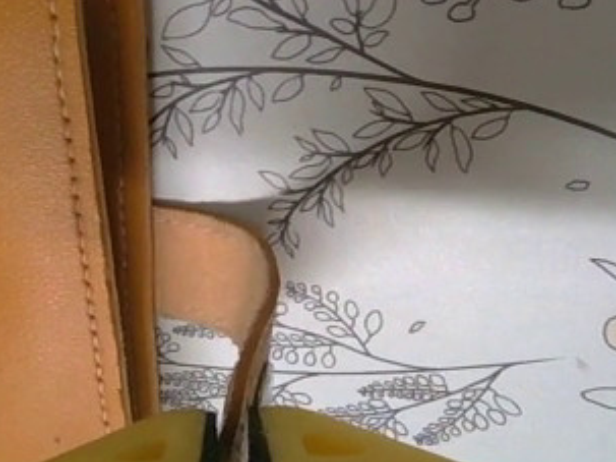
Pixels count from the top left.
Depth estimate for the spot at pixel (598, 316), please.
approx. 125 mm
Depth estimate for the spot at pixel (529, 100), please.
approx. 110 mm
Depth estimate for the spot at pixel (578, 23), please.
approx. 104 mm
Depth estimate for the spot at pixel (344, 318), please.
approx. 134 mm
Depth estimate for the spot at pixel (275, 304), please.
approx. 132 mm
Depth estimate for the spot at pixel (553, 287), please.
approx. 124 mm
